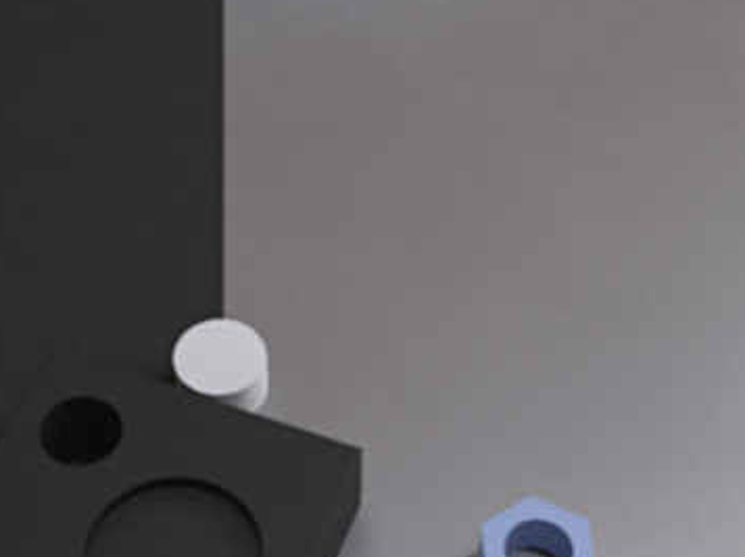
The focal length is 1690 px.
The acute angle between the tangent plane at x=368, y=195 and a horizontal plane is 0 deg.
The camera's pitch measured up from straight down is 38 deg.
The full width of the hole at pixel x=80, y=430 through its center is 1 inch.
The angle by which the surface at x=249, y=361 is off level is 1 deg.
